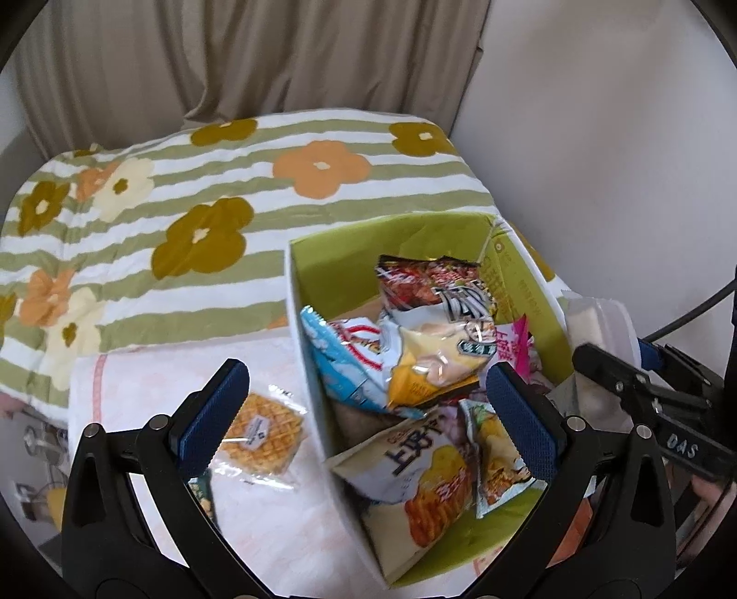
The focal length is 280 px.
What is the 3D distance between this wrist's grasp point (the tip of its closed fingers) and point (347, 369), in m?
0.08

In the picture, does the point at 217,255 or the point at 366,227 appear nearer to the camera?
the point at 366,227

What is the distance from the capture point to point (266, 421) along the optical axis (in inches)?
9.89

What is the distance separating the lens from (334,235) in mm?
261

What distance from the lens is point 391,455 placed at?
0.16 m

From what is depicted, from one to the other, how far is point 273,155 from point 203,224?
1.045 feet

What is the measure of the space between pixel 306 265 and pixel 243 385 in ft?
0.55

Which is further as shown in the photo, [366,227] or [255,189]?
[255,189]

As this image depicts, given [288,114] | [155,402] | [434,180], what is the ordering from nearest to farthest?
[155,402] < [434,180] < [288,114]

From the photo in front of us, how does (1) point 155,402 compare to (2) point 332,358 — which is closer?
(2) point 332,358

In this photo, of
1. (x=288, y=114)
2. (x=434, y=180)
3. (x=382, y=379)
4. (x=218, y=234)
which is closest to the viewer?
(x=382, y=379)

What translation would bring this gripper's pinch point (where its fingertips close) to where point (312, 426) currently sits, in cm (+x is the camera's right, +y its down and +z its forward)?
(-3.6, 5.9, 3.4)

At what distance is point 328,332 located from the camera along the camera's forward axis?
0.661ft

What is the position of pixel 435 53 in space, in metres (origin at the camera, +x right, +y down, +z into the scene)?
(0.284, -0.966, 0.877)

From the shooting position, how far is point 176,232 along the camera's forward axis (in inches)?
23.59

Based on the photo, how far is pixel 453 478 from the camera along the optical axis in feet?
0.49

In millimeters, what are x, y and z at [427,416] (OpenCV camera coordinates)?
(42, 96, 185)

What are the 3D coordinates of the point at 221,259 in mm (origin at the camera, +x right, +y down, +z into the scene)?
(-334, -54, 582)

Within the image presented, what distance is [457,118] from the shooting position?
1.11 m

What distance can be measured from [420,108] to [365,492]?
136.7cm

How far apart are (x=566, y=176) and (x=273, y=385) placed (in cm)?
89.5

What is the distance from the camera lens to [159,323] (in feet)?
1.50

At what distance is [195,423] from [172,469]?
2.1 centimetres

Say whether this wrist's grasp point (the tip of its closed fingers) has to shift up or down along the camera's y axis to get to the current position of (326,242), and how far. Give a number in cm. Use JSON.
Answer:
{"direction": "up", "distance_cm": 7.3}

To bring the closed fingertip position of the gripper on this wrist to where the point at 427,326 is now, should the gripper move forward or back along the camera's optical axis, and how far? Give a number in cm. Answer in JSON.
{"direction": "forward", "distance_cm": 6.4}

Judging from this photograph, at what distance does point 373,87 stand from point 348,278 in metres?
1.15

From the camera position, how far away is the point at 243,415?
250mm
